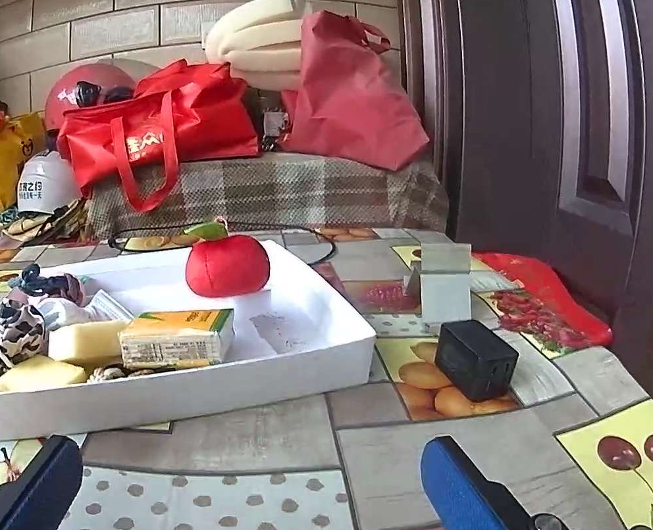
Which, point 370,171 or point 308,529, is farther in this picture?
point 370,171

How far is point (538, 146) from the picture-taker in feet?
2.544

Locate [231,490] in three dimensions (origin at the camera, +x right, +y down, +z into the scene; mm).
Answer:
(-48, 120, 188)

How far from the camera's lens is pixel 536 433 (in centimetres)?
24.2

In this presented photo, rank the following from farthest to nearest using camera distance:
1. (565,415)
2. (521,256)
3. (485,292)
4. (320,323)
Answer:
(521,256)
(485,292)
(320,323)
(565,415)

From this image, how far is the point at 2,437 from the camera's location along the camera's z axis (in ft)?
0.595

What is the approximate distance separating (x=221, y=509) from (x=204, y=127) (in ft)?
2.256

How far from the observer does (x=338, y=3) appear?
99.6 centimetres

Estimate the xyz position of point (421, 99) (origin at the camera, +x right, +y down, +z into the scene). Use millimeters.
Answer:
(238, -396, 899)

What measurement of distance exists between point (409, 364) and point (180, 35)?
3.469 feet

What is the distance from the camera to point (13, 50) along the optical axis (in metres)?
0.833

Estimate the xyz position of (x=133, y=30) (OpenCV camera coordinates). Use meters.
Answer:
(-0.495, -0.689, 0.914)

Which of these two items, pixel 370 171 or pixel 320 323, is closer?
pixel 320 323

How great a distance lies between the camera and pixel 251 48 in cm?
77.2

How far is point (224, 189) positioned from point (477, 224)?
1.733 feet

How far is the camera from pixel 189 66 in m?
0.766

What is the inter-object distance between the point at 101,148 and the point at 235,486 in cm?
72.2

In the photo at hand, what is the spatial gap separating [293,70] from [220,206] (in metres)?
0.349

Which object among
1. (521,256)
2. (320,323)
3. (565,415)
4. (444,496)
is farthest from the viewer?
(521,256)

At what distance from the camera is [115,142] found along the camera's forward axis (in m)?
0.689

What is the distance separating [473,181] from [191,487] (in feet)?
2.580

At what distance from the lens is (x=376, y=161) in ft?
2.456

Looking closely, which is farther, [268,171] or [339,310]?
[268,171]
